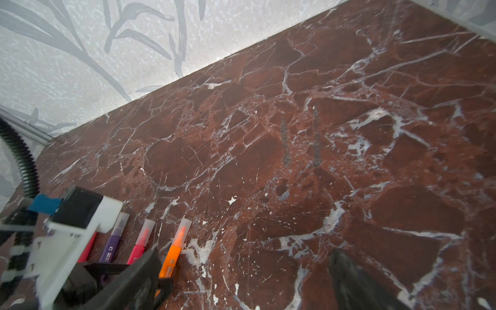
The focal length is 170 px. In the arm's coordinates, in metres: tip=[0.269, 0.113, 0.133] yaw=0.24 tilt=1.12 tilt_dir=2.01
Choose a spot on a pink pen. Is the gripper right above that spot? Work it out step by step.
Pink pen: at (147, 231)
Where the gripper would land: (287, 273)
Offset right in the picture ~ -0.207 m
Offset up in the picture ~ 0.054 m
Picture right, in the arm's axes = (cos(yaw), sin(yaw)) = (cos(0.24), sin(0.24)) = (0.971, 0.238)
Picture up, in the arm's axes = (-sin(yaw), cos(yaw)) = (-0.238, 0.971)
Move = offset right * picture right + offset up * picture up = -0.207 * (0.971, 0.238) + 0.054 * (-0.238, 0.971) = (-0.214, 0.003) m
Goal = tip + move = (0.269, 0.113) + (-0.214, 0.003) = (0.055, 0.116) m
Distance to move = sqrt((-0.214)**2 + 0.003**2) = 0.214 m
Lined up (within 0.02 m)? 0.214 >= 0.02, so no
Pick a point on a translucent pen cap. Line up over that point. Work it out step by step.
Translucent pen cap: at (124, 215)
Where the gripper would land: (287, 273)
Offset right in the picture ~ -0.269 m
Offset up in the picture ~ 0.083 m
Picture right, in the arm's axes = (cos(yaw), sin(yaw)) = (cos(0.24), sin(0.24)) = (0.971, 0.238)
Picture up, in the arm's axes = (-sin(yaw), cos(yaw)) = (-0.238, 0.971)
Move = offset right * picture right + offset up * picture up = -0.269 * (0.971, 0.238) + 0.083 * (-0.238, 0.971) = (-0.281, 0.017) m
Goal = tip + move = (0.269, 0.113) + (-0.281, 0.017) = (-0.012, 0.130) m
Distance to move = sqrt((-0.281)**2 + 0.017**2) = 0.282 m
Lined up before the move (within 0.02 m)? 0.282 >= 0.02, so no
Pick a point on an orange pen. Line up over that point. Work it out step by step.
Orange pen: at (178, 242)
Where the gripper would land: (287, 273)
Offset right in the picture ~ -0.145 m
Offset up in the picture ~ 0.035 m
Picture right, in the arm's axes = (cos(yaw), sin(yaw)) = (cos(0.24), sin(0.24)) = (0.971, 0.238)
Picture up, in the arm's axes = (-sin(yaw), cos(yaw)) = (-0.238, 0.971)
Move = offset right * picture right + offset up * picture up = -0.145 * (0.971, 0.238) + 0.035 * (-0.238, 0.971) = (-0.149, -0.001) m
Goal = tip + move = (0.269, 0.113) + (-0.149, -0.001) = (0.120, 0.112) m
Distance to move = sqrt((-0.149)**2 + (-0.001)**2) = 0.149 m
Lined up before the move (within 0.02 m)? 0.149 >= 0.02, so no
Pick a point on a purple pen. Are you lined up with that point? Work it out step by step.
Purple pen: at (114, 236)
Where the gripper would land: (287, 273)
Offset right in the picture ~ -0.274 m
Offset up in the picture ~ 0.052 m
Picture right, in the arm's axes = (cos(yaw), sin(yaw)) = (cos(0.24), sin(0.24)) = (0.971, 0.238)
Picture up, in the arm's axes = (-sin(yaw), cos(yaw)) = (-0.238, 0.971)
Move = offset right * picture right + offset up * picture up = -0.274 * (0.971, 0.238) + 0.052 * (-0.238, 0.971) = (-0.278, -0.015) m
Goal = tip + move = (0.269, 0.113) + (-0.278, -0.015) = (-0.009, 0.098) m
Distance to move = sqrt((-0.278)**2 + (-0.015)**2) = 0.278 m
Lined up (within 0.02 m)? 0.278 >= 0.02, so no
